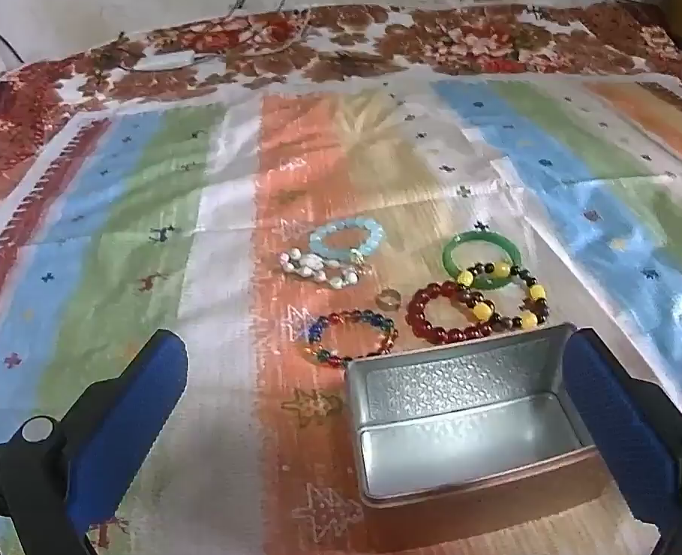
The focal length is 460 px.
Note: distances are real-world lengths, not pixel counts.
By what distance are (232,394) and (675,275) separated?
421mm

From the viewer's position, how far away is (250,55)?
933 mm

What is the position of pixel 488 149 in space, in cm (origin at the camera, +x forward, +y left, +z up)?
(57.3, -19.5, 16.8)

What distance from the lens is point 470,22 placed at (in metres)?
0.99

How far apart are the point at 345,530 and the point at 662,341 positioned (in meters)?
0.29

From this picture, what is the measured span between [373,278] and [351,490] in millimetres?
201

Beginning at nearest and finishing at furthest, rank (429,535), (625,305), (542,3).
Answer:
1. (429,535)
2. (625,305)
3. (542,3)

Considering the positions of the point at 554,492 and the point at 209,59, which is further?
the point at 209,59

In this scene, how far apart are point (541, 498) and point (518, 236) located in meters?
0.30

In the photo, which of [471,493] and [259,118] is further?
[259,118]

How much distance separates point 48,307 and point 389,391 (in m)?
0.34

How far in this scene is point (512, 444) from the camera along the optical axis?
0.28 m

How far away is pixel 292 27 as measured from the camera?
39.46 inches

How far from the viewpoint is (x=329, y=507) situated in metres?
0.25

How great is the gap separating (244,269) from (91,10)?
102.9 centimetres

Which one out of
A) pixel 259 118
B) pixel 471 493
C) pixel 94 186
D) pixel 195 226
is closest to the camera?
pixel 471 493

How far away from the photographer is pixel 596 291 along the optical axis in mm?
374

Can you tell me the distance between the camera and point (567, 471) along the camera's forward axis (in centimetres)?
19.2

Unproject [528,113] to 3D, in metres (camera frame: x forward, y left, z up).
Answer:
(0.692, -0.315, 0.270)

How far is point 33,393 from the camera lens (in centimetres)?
31.2

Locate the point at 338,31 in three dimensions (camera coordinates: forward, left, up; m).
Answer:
(0.980, 0.012, 0.576)

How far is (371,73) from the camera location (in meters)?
0.84

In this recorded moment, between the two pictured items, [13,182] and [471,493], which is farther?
[13,182]
